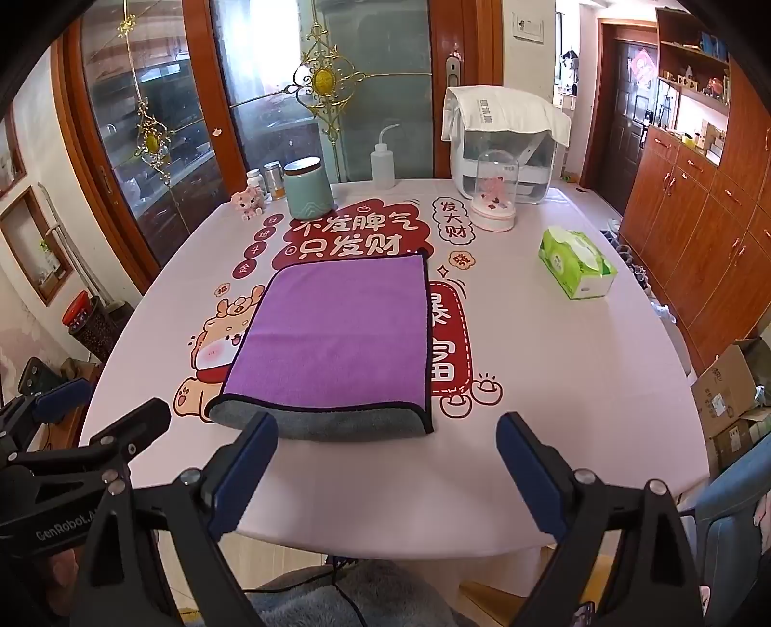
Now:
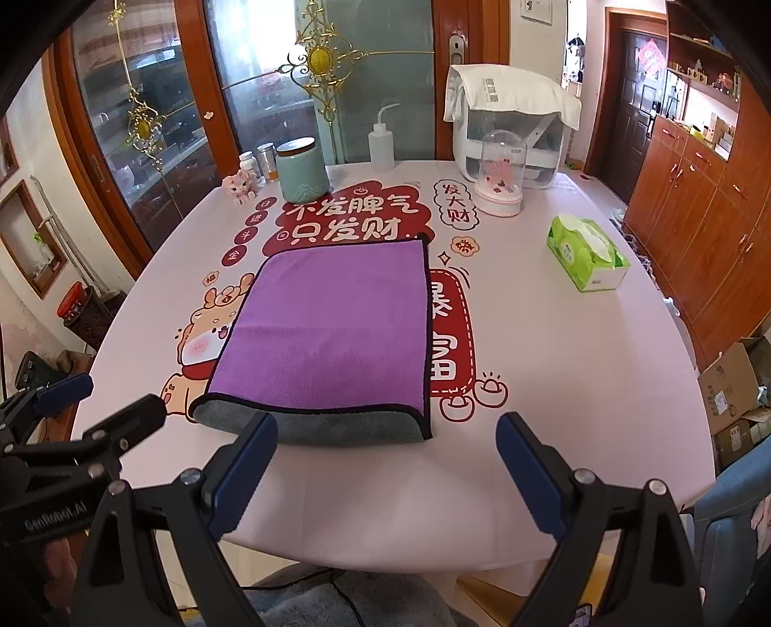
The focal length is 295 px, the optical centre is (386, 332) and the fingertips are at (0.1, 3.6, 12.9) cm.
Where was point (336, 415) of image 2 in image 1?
[345, 413]
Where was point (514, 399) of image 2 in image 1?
[508, 397]
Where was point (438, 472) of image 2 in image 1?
[440, 466]
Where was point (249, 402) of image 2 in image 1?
[263, 402]
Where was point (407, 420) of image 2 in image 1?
[411, 416]
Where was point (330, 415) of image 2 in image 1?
[339, 413]
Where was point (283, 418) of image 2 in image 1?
[294, 416]
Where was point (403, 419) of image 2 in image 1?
[406, 415]
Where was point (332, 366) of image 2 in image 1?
[340, 369]
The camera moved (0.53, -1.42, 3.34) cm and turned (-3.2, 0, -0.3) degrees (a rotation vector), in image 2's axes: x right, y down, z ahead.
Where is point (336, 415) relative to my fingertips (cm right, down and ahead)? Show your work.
Same point in image 1: (345, 413)
Lens distortion: small
Corrected for the turn = (345, 413) rotated by (3.2, 0, 0.3) degrees = (345, 395)
Shift in y = 395 - 415 = -20 px
Pixels from centre = 395 - 332 = 63 px
Depth = (focal length * move down - pixels from centre * move ahead) / shift = (295 * (-1.42) - 63 * 3.34) / (-20) = (-418.9 - 210.42) / (-20) = -629.32 / (-20) = 31.5 cm
Right of the camera ≈ -5.6 cm
Down from the camera ≈ 9.3 cm
Offset = (right, down, depth) - fingertips = (-5.6, 9.3, 31.5) - (0.1, 3.6, 12.9) = (-5.7, 5.7, 18.6) cm
Between the fingers? no
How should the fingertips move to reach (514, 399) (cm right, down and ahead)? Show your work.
Same point in image 1: (508, 397)
Lens distortion: small
Corrected for the turn = (508, 397) rotated by (3.2, 0, 0.3) degrees = (506, 381)
Shift in y = 381 - 399 = -18 px
Pixels from centre = 381 - 332 = 49 px
Depth = (focal length * move down - pixels from centre * move ahead) / shift = (295 * (-1.42) - 49 * 3.34) / (-18) = (-418.9 - 163.66) / (-18) = -582.56 / (-18) = 32.4 cm
Right of the camera ≈ 15.3 cm
Down from the camera ≈ 8.0 cm
Offset = (right, down, depth) - fingertips = (15.3, 8.0, 32.4) - (0.1, 3.6, 12.9) = (15.2, 4.4, 19.5) cm
Between the fingers? no
